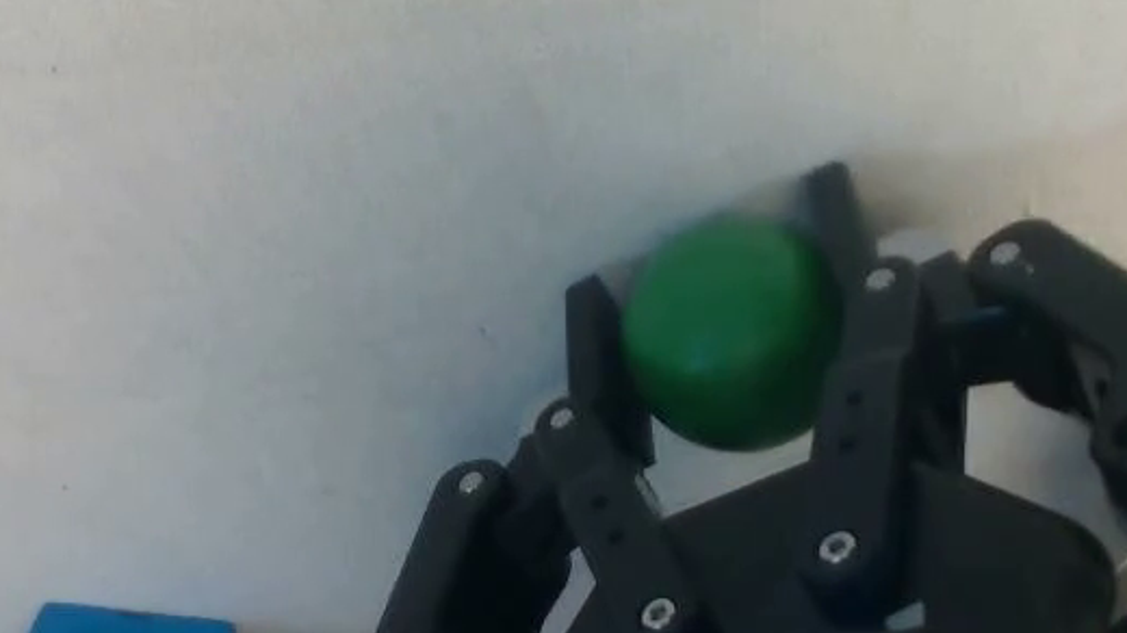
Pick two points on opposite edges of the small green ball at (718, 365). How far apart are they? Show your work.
Physical size: about 4.1 cm
Endpoints: (694, 442), (764, 223)
Size in the image = sqrt((764 - 694)^2 + (442 - 223)^2) = 230 px
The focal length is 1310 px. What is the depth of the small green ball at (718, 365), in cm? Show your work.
Depth = focal length * physical size / size in the image = 1310 * 4.1 / 230 = 23.4 cm
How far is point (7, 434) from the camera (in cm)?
30.5
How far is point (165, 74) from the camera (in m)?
0.24
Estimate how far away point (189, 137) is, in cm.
25.0
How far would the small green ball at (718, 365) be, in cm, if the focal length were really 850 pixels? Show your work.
Depth = focal length * physical size / size in the image = 850 * 4.1 / 230 = 15.2 cm
